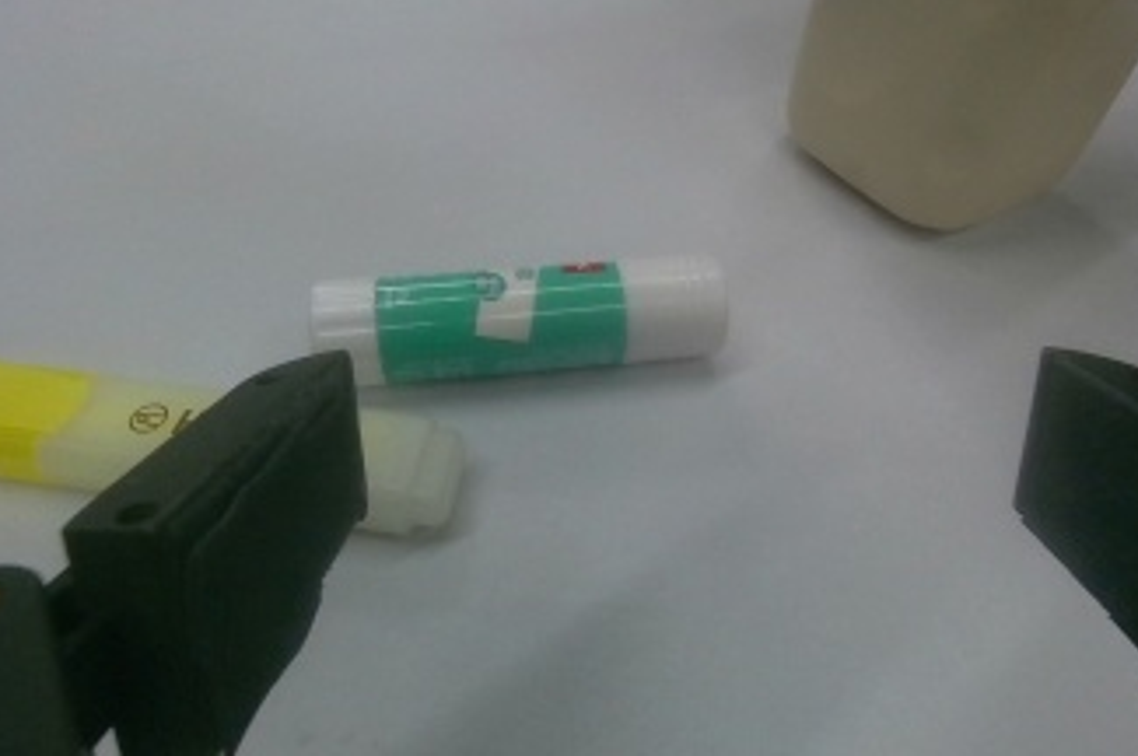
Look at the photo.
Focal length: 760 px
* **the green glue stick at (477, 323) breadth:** 2.4 cm.
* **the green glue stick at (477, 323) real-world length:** 9.5 cm.
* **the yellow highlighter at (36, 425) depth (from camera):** 15.5 cm.
